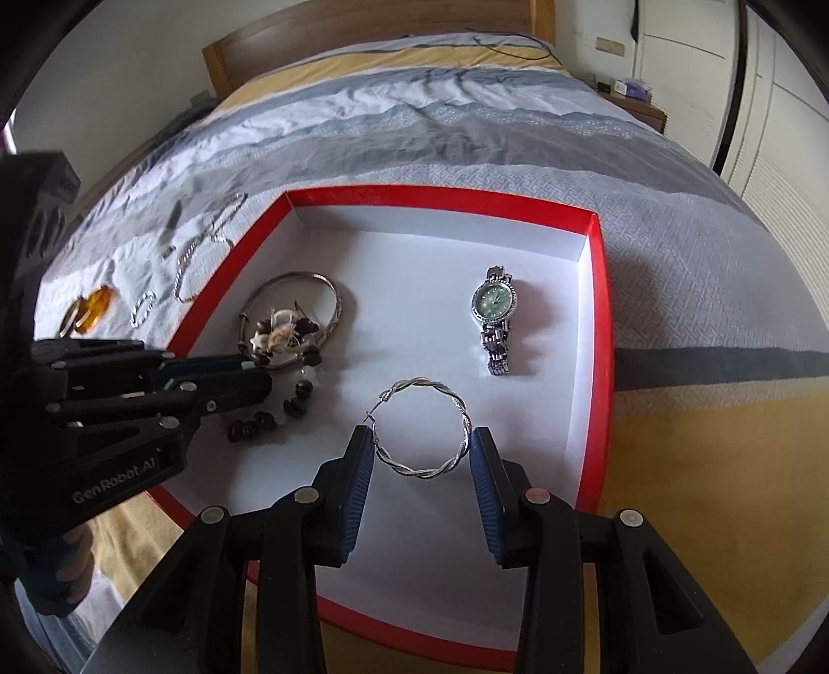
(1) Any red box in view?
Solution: Yes.
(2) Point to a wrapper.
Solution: I don't see any wrapper in this image.
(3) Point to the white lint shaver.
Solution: The camera can't see the white lint shaver from here.
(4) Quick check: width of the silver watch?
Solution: It measures about 18 millimeters.
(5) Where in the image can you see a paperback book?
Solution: I can't see the paperback book here.
